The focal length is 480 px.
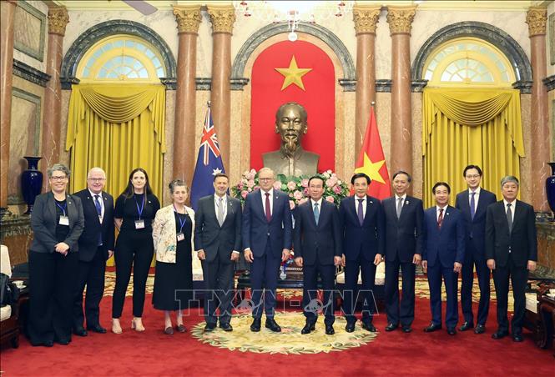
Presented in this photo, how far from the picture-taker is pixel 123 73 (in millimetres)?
8672

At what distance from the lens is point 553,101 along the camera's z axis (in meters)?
7.87

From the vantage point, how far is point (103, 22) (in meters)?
8.50

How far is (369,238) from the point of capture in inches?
166

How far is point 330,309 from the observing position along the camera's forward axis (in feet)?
13.8

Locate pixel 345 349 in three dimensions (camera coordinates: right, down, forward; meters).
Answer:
(0.53, 1.26, 3.75)

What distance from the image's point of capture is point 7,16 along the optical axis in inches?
261

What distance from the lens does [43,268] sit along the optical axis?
3.75 meters

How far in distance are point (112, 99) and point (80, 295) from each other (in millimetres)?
4992

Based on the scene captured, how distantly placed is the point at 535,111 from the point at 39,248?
7.73 metres

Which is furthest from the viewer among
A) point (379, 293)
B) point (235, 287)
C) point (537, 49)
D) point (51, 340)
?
point (537, 49)

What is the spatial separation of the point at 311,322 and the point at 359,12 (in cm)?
588

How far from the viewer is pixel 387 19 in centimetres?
826

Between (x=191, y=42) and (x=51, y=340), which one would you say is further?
(x=191, y=42)

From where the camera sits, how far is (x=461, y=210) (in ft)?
14.5

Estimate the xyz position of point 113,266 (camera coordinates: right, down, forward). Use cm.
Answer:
(-281, 133, 820)

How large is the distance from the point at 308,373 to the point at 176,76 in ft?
20.9

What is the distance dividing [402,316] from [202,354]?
184 cm

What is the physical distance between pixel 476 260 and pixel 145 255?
2964 millimetres

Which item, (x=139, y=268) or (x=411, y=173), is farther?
(x=411, y=173)

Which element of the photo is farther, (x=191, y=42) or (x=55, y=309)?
(x=191, y=42)

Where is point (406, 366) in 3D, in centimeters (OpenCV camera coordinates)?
(91, 127, 340)

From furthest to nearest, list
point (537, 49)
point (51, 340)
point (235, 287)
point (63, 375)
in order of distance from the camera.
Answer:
point (537, 49) > point (235, 287) > point (51, 340) > point (63, 375)
